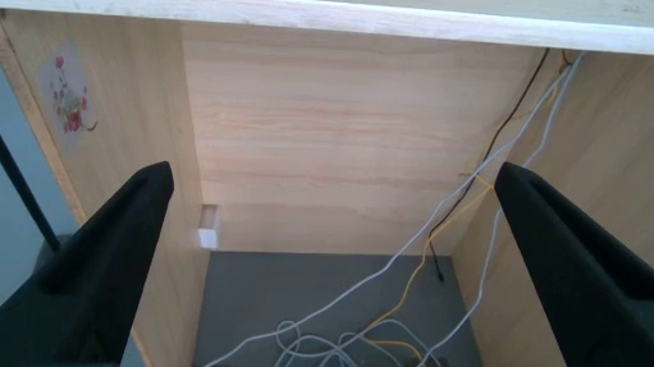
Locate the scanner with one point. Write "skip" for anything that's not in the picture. skip
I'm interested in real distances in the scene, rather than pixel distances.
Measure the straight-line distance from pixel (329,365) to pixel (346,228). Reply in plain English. About 14.2 inches apart.
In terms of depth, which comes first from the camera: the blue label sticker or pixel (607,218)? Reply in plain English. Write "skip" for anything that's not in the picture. skip
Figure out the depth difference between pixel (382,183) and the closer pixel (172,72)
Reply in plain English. It's 14.8 inches farther away.
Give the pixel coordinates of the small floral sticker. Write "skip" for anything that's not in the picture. (69,88)
